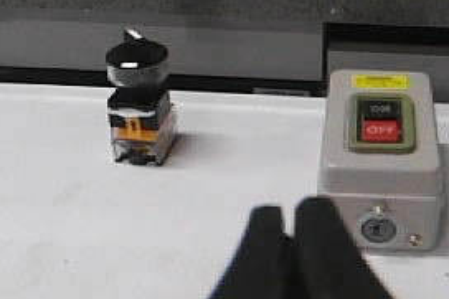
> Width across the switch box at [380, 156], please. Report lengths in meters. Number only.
0.056
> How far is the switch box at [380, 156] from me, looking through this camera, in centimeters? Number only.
38.7
